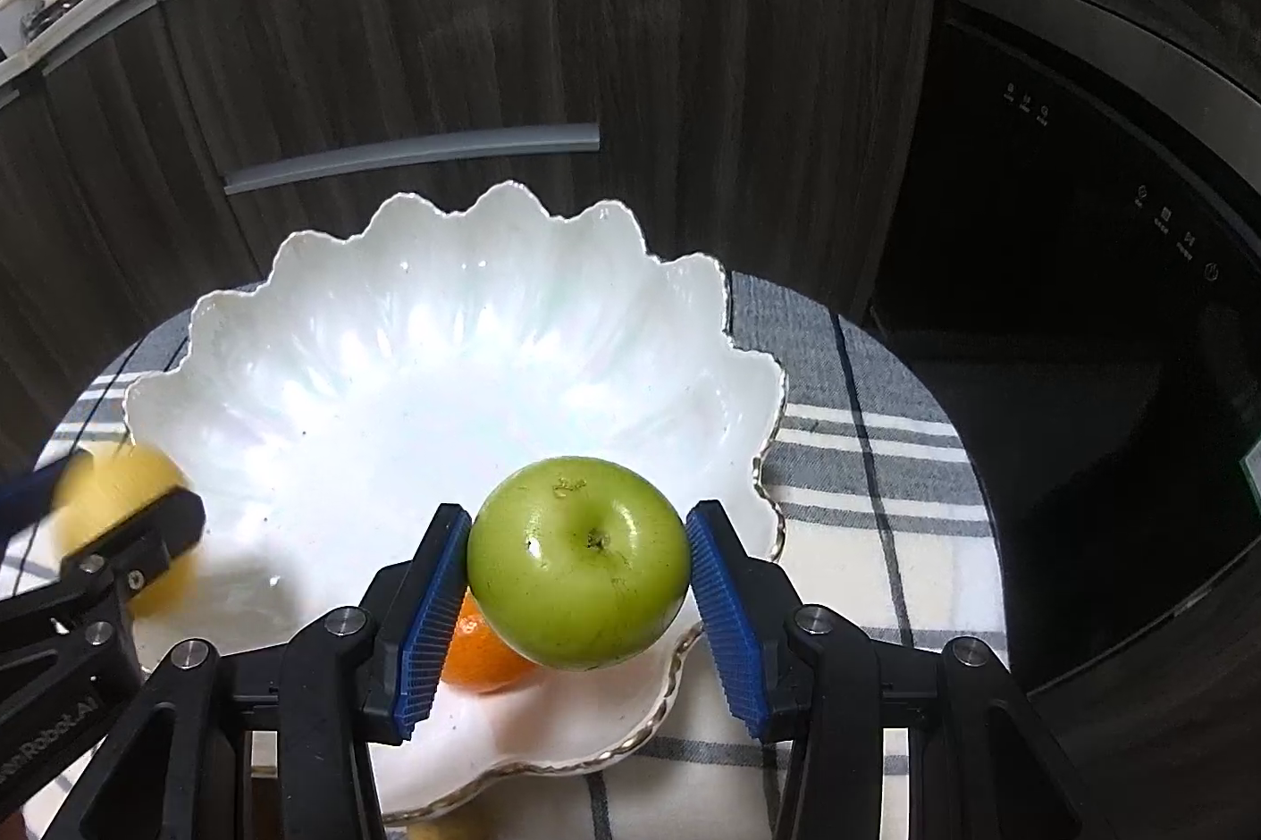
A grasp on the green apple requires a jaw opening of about 4.5 centimeters.
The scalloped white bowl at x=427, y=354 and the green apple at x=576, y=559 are 20.9 centimeters apart.
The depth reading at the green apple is 9.9 centimeters.
